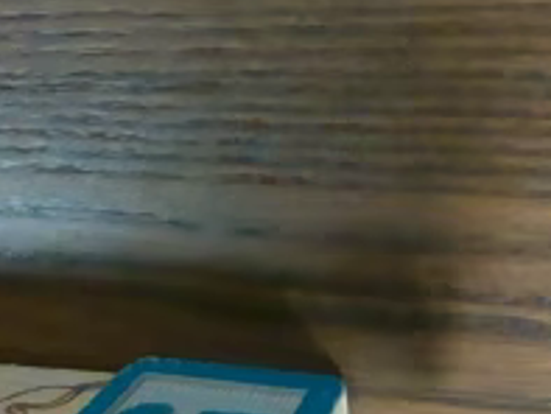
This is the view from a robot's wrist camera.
- How far away from the viewer does point (527, 54) sit? A rough figure will do.
- 4 in
- is point (370, 267) closer than 2 in to the camera
True or false?
- false
- Could you estimate how far point (18, 149) is from the camera? A rough figure will do.
- 5 in
